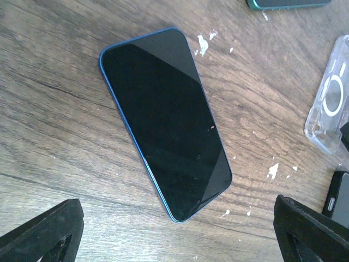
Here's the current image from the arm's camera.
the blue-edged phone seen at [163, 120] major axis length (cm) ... 14.6
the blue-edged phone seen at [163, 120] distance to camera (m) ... 0.163
